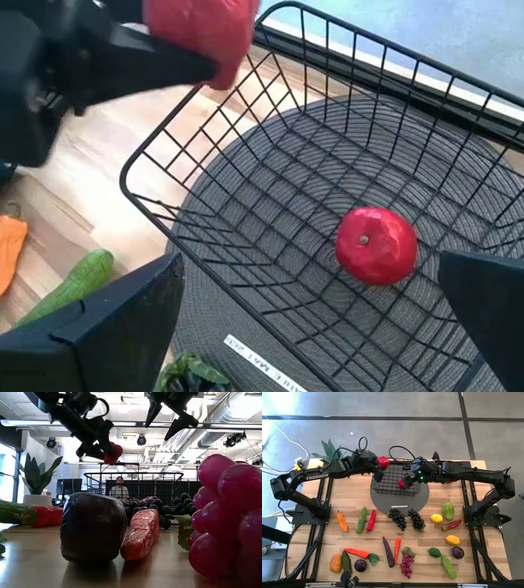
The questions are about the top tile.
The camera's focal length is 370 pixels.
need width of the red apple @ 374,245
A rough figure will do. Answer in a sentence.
The physical width of the red apple @ 374,245 comes out to 7 cm.
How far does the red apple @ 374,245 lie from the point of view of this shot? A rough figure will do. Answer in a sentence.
The red apple @ 374,245 is at a depth of 29 cm.
